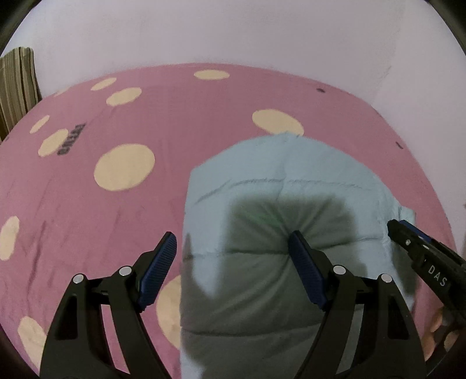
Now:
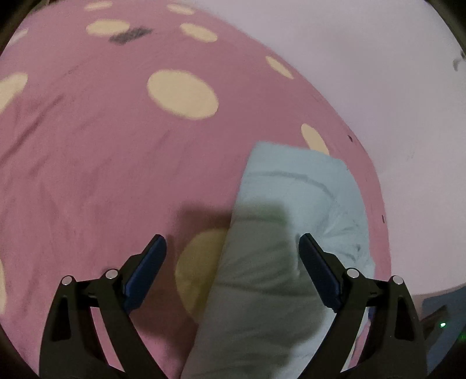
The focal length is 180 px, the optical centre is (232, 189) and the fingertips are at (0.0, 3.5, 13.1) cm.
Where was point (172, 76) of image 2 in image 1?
[111, 157]
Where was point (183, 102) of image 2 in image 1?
[125, 175]
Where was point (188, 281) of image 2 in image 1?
[168, 326]
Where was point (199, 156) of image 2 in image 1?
[148, 215]
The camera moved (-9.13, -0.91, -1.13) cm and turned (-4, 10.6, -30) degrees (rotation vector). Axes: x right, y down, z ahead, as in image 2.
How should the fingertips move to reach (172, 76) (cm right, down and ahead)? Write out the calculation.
In image 1: (111, 157)
Lens distortion: too large to triangulate
Depth by eye ≈ 20.4 cm
Right of the camera ≈ -8.4 cm
Down from the camera ≈ -15.7 cm
From the fingertips = (right, down, depth) - fingertips = (-8.4, -15.7, 20.4) - (0.0, 3.5, 13.1) = (-8.4, -19.2, 7.3) cm
Between the fingers? no
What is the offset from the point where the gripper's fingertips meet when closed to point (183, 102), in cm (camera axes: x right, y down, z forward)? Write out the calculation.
In image 1: (125, 175)
Lens distortion: too large to triangulate
Depth by eye ≈ 19.7 cm
Right of the camera ≈ -6.0 cm
Down from the camera ≈ -10.7 cm
From the fingertips = (right, down, depth) - fingertips = (-6.0, -10.7, 19.7) - (0.0, 3.5, 13.1) = (-6.0, -14.2, 6.6) cm
Between the fingers? no
